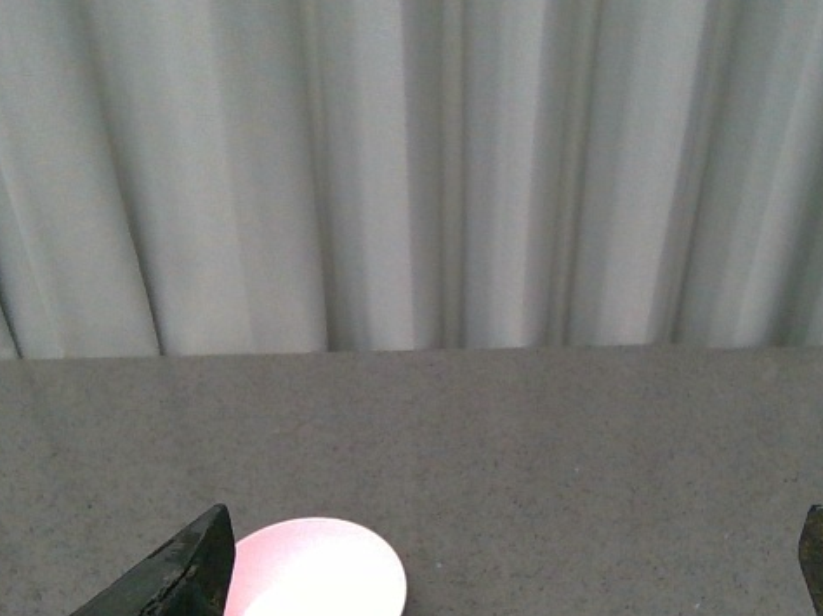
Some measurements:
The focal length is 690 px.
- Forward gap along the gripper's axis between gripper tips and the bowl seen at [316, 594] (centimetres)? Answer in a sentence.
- For the fingertips to be even with the bowl seen at [316, 594], the arm must advance 24 cm.
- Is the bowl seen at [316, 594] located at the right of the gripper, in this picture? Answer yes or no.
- no
